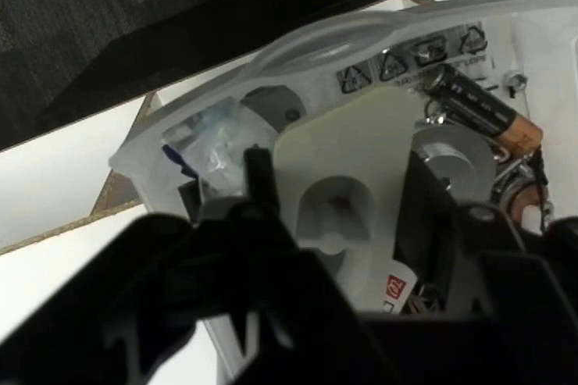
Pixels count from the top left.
Quick check: width of the battery? [inches] Format: JSON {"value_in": 0.6}
Actual length of the battery, please. [inches] Format: JSON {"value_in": 2.0}
At what distance from the camera does the battery appear? [inches] Format: JSON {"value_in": 8.4}
